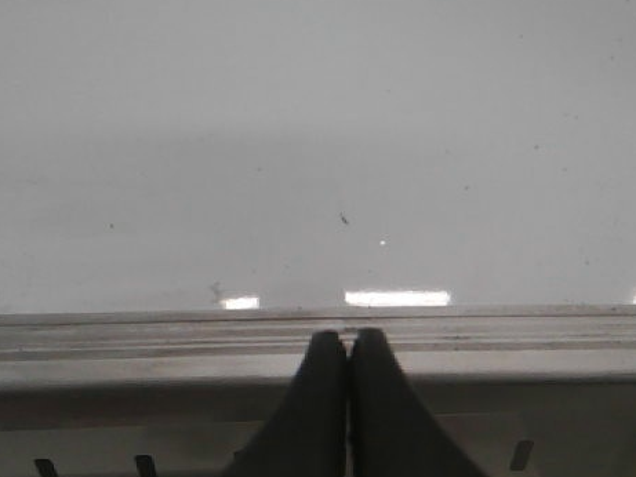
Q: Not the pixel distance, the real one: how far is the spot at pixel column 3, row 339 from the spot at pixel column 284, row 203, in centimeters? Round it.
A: 8
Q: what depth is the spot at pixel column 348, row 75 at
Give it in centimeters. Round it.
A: 18
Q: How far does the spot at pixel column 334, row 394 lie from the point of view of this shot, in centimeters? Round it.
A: 9
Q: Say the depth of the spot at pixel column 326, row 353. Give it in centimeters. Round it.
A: 10
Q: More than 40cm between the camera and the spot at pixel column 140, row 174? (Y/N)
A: N
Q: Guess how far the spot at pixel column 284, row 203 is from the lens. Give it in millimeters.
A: 181
